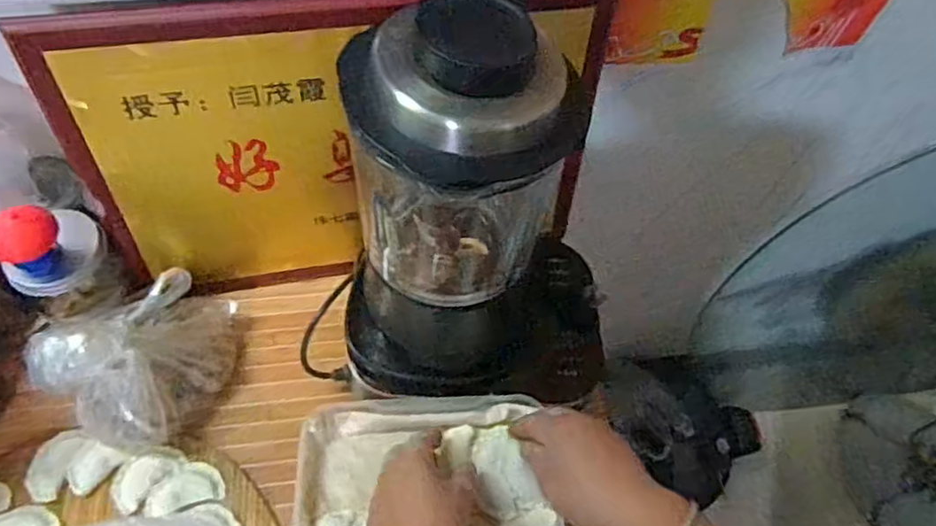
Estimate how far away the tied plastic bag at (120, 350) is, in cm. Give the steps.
Opposite edges: (24, 356), (240, 356)
True size ≈ 20.8 cm
Apparent size = 240 - 24 = 216 px
Focal length ≈ 650 px
Depth = focal length * true size / apparent size = 650 * 20.8 / 216 = 62.6 cm
